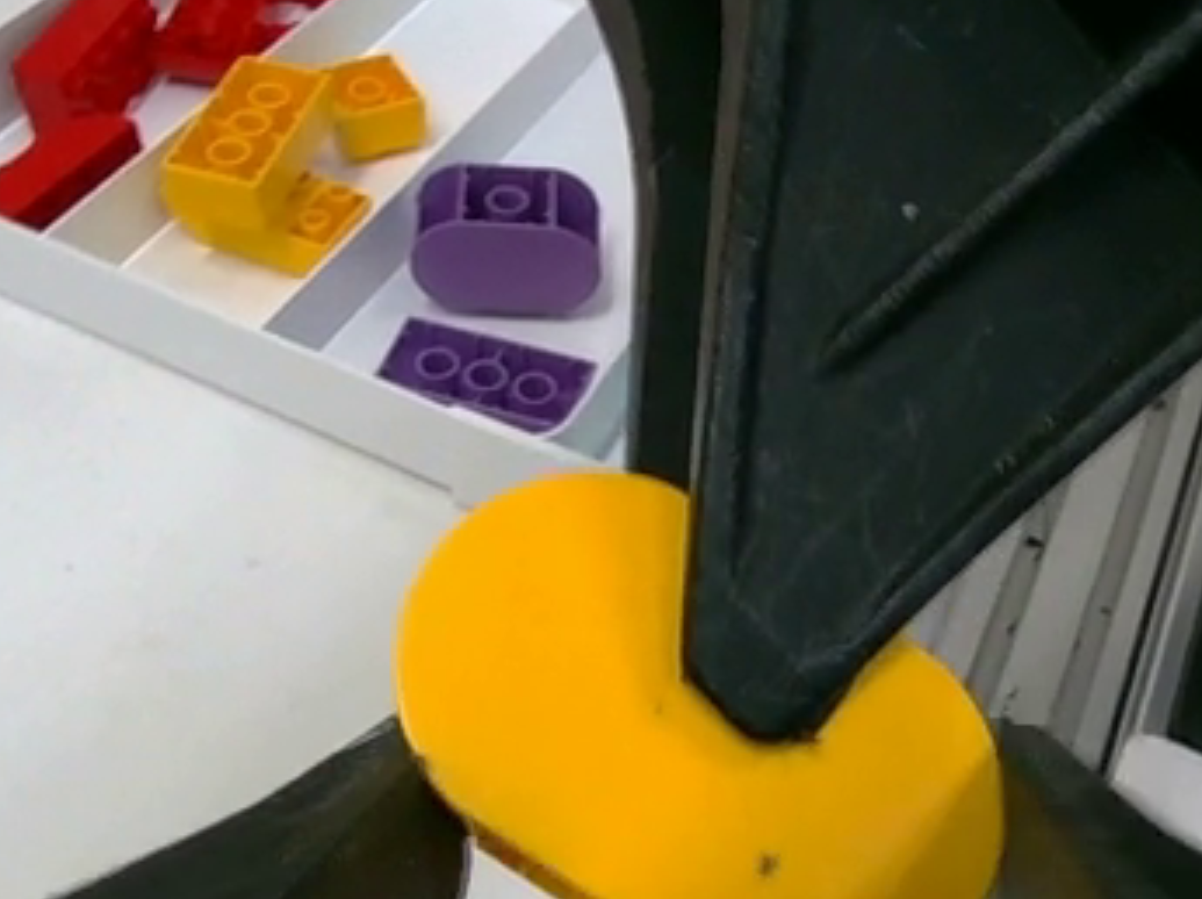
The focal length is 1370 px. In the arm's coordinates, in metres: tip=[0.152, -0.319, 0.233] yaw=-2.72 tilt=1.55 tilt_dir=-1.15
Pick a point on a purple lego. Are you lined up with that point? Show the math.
Purple lego: at (506, 245)
Spot straight below the gripper: (724, 750)
Gap right in the picture ≈ -0.061 m
Gap up in the picture ≈ 0.289 m
Picture right, in the arm's axes = (cos(yaw), sin(yaw)) = (cos(-2.72), sin(-2.72)) = (-0.912, -0.409)
Picture up, in the arm's axes = (-sin(yaw), cos(yaw)) = (0.409, -0.912)
Move = gap right × picture right + gap up × picture up = -0.061 × (-0.912, -0.409) + 0.289 × (0.409, -0.912) = (0.174, -0.239) m
Goal = tip + move = (0.152, -0.319) + (0.174, -0.239) = (0.326, -0.558) m
Length of the move = √(0.174² + (-0.239)²) = 0.296 m
Lined up (within 0.02 m)? 0.296 ≥ 0.02, so no
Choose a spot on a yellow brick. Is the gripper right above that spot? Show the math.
Yellow brick: at (374, 95)
Spot straight below the gripper: (724, 750)
Gap right in the picture ≈ -0.121 m
Gap up in the picture ≈ 0.376 m
Picture right, in the arm's axes = (cos(yaw), sin(yaw)) = (cos(-2.72), sin(-2.72)) = (-0.912, -0.409)
Picture up, in the arm's axes = (-sin(yaw), cos(yaw)) = (0.409, -0.912)
Move = gap right × picture right + gap up × picture up = -0.121 × (-0.912, -0.409) + 0.376 × (0.409, -0.912) = (0.264, -0.293) m
Goal = tip + move = (0.152, -0.319) + (0.264, -0.293) = (0.416, -0.612) m
Length of the move = √(0.264² + (-0.293)²) = 0.394 m
Lined up (within 0.02 m)? 0.394 ≥ 0.02, so no
